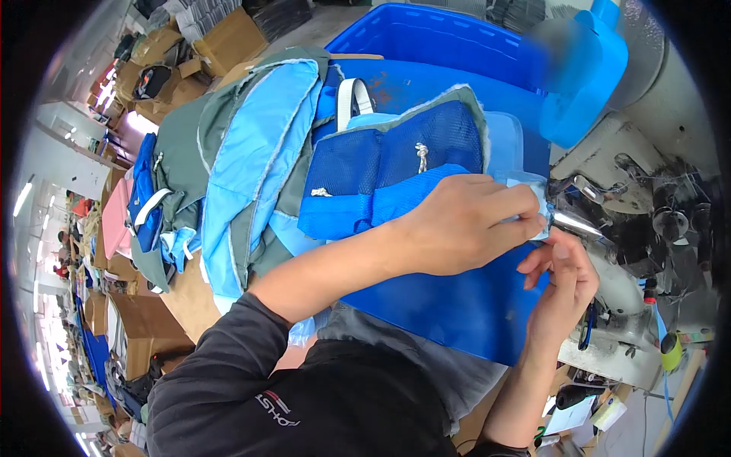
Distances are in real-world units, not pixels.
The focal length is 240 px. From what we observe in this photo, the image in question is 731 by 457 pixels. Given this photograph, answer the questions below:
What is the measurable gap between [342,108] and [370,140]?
0.140 m

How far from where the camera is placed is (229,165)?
0.371 m

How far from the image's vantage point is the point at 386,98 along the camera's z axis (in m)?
0.445

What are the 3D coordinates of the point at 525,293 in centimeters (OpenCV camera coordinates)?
(24.0, 8.7, 30.1)

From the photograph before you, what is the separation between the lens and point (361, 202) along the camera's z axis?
32.9cm

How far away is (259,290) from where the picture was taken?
11.14 inches

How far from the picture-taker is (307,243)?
401 millimetres

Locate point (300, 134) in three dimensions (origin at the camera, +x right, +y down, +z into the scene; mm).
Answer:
(-137, -200, 408)

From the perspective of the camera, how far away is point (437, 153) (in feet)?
0.937

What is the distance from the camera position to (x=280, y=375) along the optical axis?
277mm

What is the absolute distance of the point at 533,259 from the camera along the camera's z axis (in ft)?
0.591

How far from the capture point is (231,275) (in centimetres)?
40.9

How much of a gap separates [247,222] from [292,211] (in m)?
0.090

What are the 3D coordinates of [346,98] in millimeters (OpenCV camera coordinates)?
(-52, -282, 413)
